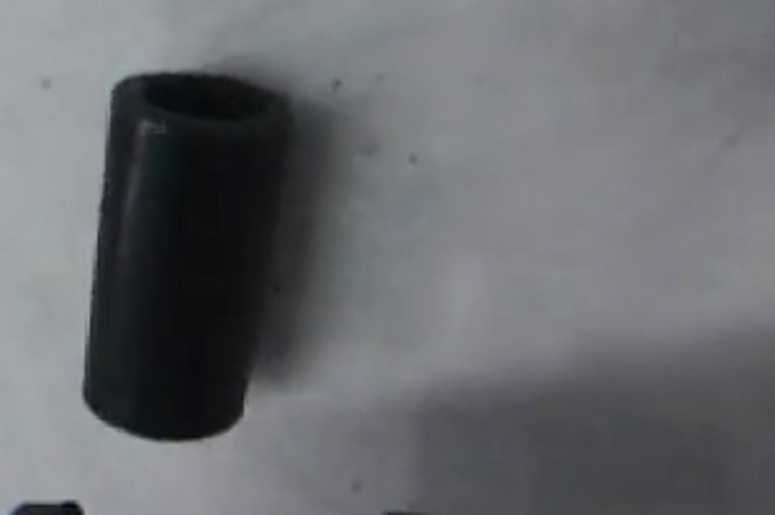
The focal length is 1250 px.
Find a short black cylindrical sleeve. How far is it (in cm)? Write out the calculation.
Location: (191, 260)
Opposite edges: (168, 438), (207, 74)
Size in pixels = √((207 - 168)² + (438 - 74)²) = 366 px
Actual size ≈ 3.8 cm
Depth = focal length · actual size / size in pixels = 1250 · 3.8 / 366 = 13.0 cm
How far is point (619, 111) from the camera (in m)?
0.11
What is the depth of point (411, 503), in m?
0.14
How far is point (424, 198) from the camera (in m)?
0.12
